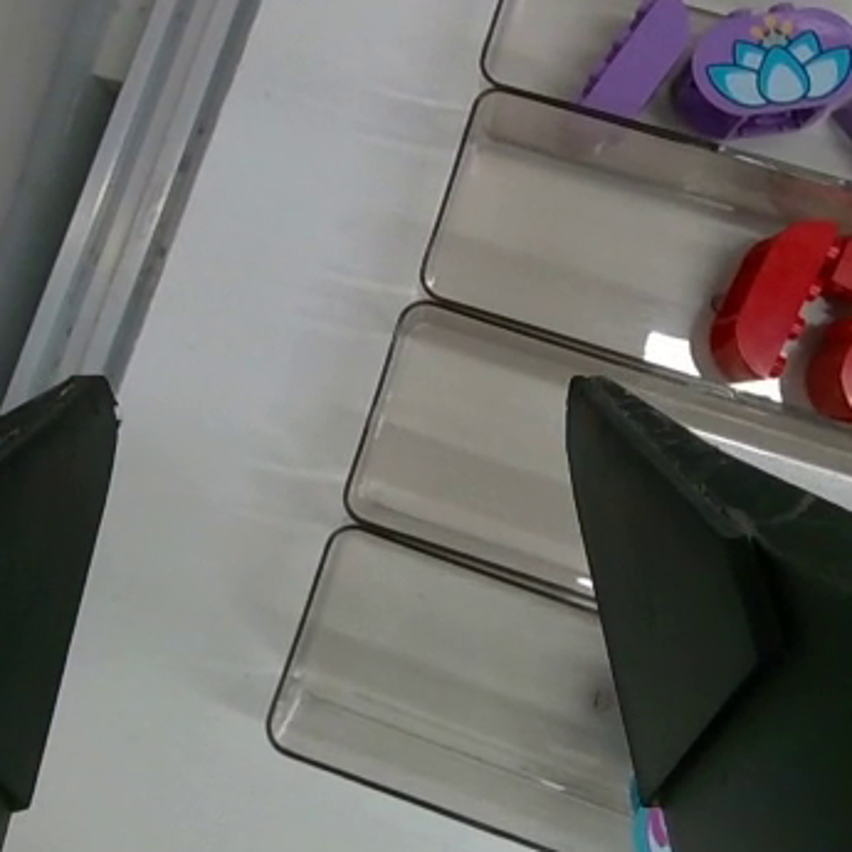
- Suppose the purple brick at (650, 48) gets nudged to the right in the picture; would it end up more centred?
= no
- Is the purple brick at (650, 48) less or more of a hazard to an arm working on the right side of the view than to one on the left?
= more
